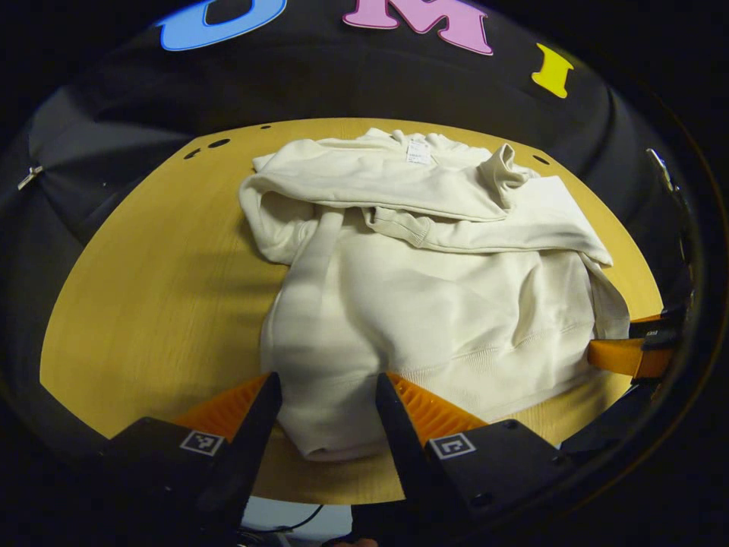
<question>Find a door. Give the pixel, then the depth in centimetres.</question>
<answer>I can't answer that: there isn't a door in the photo.</answer>
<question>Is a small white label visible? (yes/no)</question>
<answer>Yes</answer>
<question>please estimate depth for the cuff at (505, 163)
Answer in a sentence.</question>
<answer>From the viewpoint of this photo, the cuff at (505, 163) is 23.2 centimeters away.</answer>
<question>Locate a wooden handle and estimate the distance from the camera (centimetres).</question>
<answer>I can't tell, because I don't see any wooden handle.</answer>
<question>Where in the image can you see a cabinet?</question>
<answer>I can't tell, because I don't see any cabinet.</answer>
